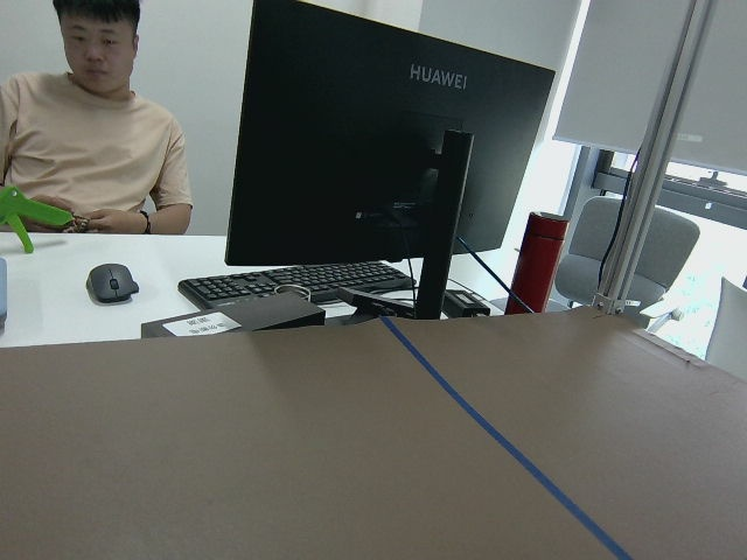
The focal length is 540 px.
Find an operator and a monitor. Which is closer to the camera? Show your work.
Operator: pixel (95, 130), depth ≈ 140.3 cm
Monitor: pixel (385, 151), depth ≈ 72.7 cm
Depths: 72.7 < 140.3
Closer to the camera: monitor
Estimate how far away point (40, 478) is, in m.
0.34
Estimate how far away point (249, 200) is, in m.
0.65
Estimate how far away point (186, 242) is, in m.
1.16
